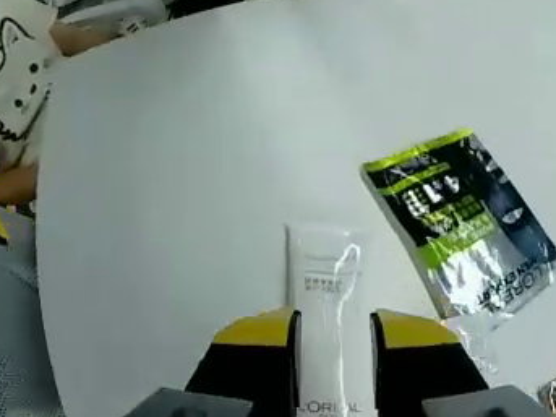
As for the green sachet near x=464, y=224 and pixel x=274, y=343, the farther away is the green sachet near x=464, y=224.
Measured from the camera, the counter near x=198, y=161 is 27 centimetres away.
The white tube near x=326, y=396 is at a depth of 19 centimetres.
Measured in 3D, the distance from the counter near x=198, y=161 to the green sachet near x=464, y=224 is 22 centimetres.
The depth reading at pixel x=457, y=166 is 26 centimetres.
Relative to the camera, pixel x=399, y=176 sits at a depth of 26 centimetres.
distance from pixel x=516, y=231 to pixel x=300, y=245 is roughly 17 centimetres
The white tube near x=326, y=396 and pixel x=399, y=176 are 17 centimetres apart.
